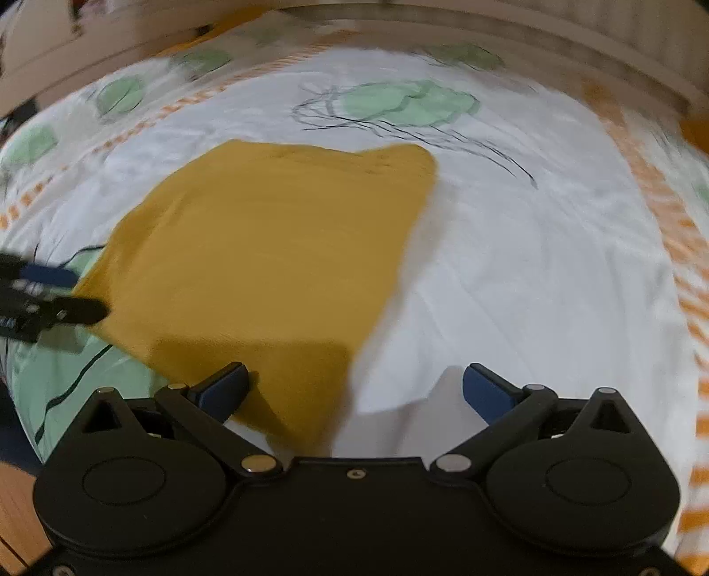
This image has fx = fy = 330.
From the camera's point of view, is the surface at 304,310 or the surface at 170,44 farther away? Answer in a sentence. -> The surface at 170,44 lies farther out.
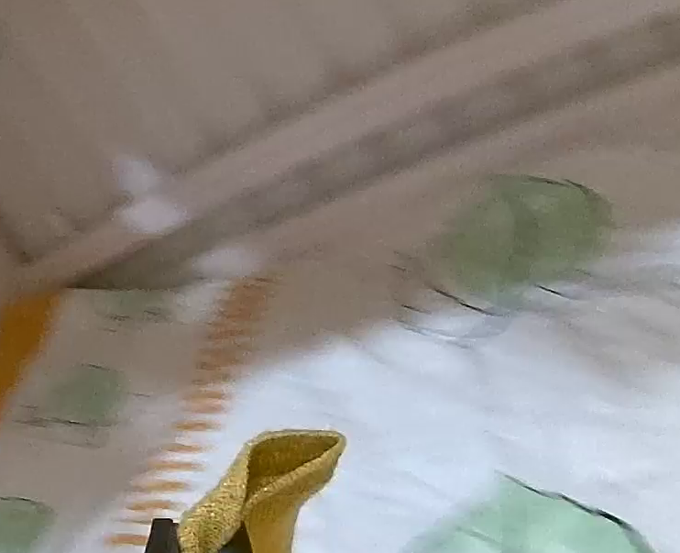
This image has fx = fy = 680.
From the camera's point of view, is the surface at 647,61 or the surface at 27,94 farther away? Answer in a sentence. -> The surface at 27,94 lies farther out.
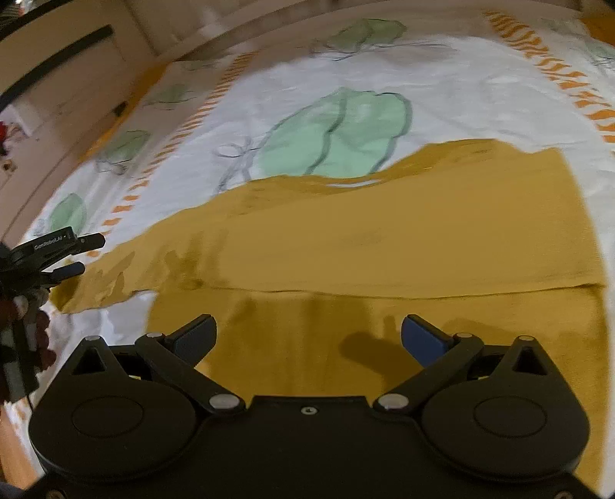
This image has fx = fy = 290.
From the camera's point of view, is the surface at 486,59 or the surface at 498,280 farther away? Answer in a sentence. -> The surface at 486,59 lies farther out.
